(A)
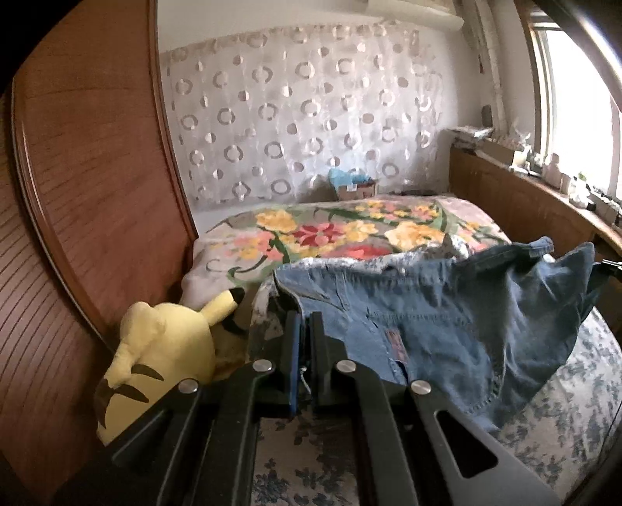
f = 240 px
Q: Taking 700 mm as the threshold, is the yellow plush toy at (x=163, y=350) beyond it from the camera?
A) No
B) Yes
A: A) No
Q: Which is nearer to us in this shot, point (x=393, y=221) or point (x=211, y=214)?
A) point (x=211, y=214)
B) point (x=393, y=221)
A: B) point (x=393, y=221)
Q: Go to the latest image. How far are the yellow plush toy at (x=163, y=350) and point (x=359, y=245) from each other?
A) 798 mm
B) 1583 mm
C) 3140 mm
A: A) 798 mm
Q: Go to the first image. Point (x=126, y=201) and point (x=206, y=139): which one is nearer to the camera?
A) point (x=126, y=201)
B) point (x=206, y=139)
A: A) point (x=126, y=201)
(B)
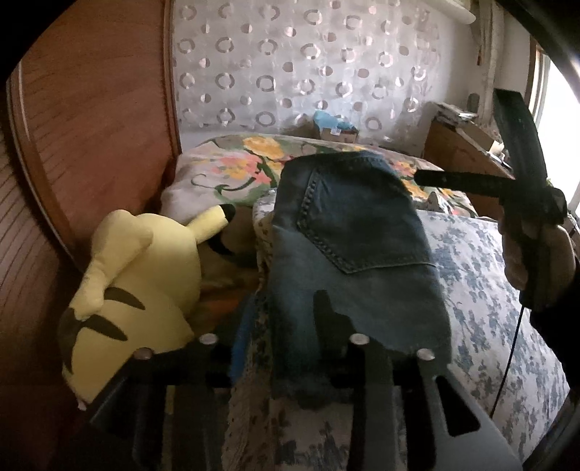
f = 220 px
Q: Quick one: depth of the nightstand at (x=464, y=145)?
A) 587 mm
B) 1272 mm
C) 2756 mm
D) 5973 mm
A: B) 1272 mm
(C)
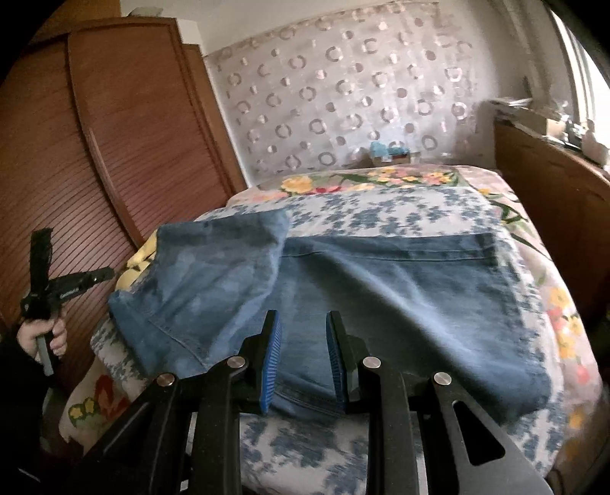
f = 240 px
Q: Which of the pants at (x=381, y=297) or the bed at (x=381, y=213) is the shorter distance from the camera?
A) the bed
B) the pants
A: B) the pants
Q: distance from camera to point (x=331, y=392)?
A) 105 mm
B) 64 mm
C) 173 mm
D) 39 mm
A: C) 173 mm
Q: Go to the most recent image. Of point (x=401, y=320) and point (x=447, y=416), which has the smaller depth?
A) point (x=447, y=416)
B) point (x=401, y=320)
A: A) point (x=447, y=416)
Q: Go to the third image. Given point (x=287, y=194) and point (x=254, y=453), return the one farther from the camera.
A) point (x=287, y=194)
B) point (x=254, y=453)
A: A) point (x=287, y=194)
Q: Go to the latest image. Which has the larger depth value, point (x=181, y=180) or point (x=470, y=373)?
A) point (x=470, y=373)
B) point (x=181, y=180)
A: B) point (x=181, y=180)
